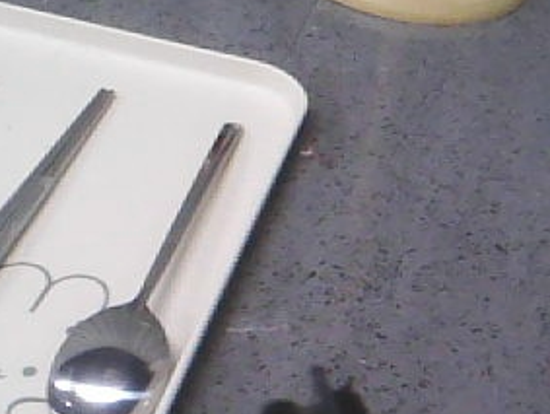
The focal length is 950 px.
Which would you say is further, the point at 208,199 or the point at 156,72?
the point at 156,72

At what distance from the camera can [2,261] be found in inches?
14.03

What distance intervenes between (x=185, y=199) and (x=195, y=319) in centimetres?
6.7

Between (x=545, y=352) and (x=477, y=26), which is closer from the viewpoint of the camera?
(x=545, y=352)

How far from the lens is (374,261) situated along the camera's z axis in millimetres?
378

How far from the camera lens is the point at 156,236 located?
375 millimetres

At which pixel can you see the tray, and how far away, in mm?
[208, 96], 458 mm

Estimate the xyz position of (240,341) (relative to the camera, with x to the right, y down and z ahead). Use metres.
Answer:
(-0.012, 0.047, 0.337)

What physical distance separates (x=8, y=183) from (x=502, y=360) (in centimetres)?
20.7

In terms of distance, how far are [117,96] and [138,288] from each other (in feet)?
0.429

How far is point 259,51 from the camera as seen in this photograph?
0.502 m

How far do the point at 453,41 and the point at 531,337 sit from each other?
0.756 feet

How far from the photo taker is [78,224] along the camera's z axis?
0.376 m

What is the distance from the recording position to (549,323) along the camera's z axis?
35.9 centimetres

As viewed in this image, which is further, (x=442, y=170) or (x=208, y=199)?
(x=442, y=170)

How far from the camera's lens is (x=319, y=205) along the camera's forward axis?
0.403 m

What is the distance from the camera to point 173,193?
39.7 centimetres

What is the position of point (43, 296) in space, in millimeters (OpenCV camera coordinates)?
(-82, 32, 344)
